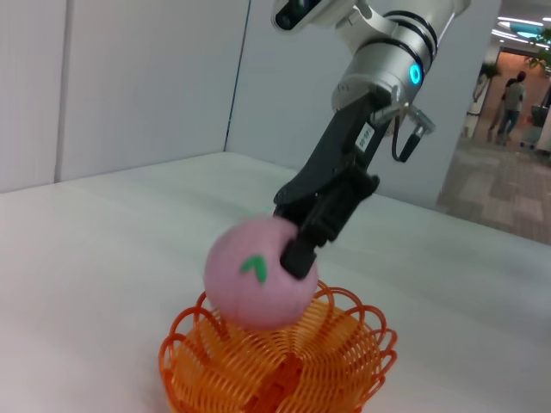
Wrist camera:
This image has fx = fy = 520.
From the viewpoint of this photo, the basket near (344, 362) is 322 mm away.
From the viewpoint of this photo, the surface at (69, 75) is 555 mm away.
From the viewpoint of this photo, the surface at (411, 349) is 389 mm away.
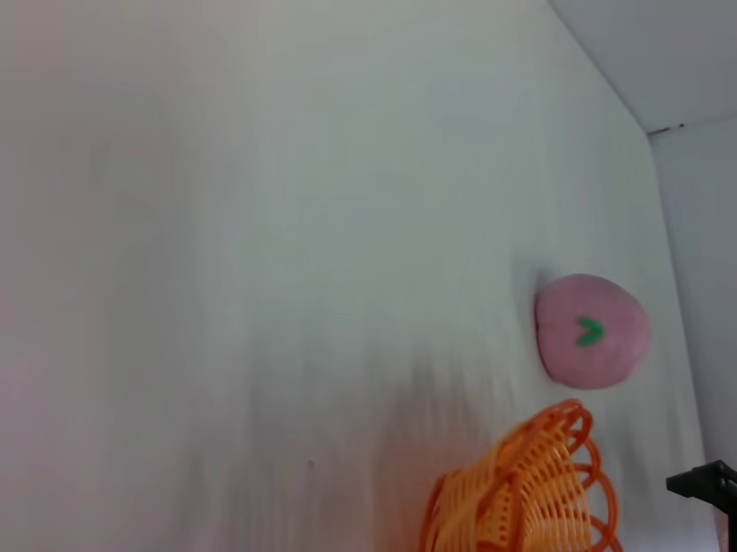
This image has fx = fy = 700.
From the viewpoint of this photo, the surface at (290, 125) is 223 mm away.
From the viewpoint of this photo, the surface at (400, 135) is 284 mm away.
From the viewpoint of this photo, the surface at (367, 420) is 228 mm away.
